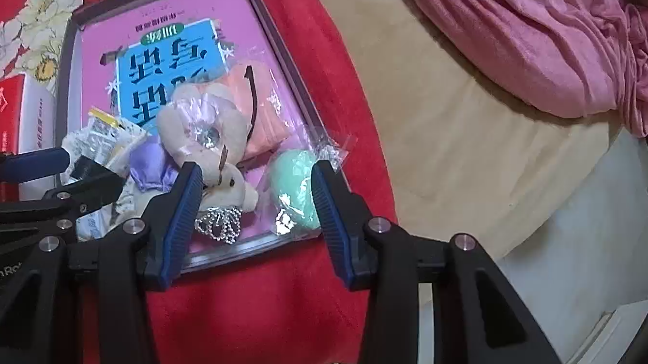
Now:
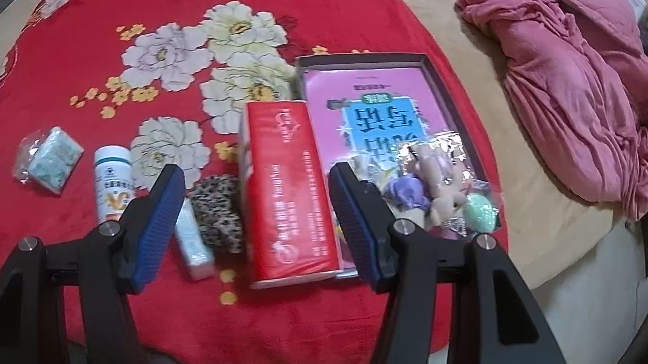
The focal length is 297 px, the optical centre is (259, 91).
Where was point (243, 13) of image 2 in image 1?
out of view
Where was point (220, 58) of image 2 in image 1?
[25, 43]
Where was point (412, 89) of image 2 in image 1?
[217, 7]
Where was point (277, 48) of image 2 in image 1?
[73, 12]
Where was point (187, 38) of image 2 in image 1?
[6, 33]
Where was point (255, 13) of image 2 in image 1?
out of view
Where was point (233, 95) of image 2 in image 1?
hidden
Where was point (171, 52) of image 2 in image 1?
out of view
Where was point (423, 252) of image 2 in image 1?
on the gripper
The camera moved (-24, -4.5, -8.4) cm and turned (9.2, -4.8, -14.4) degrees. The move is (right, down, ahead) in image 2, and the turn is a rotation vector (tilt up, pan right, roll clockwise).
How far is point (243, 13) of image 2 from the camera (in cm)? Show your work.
Match in image 1: out of view, so can't triangulate
Depth by eye ≈ 54.0 cm
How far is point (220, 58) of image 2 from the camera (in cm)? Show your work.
Match in image 1: (25, 43)
Lens distortion: too large to triangulate
Depth by eye ≈ 46.9 cm
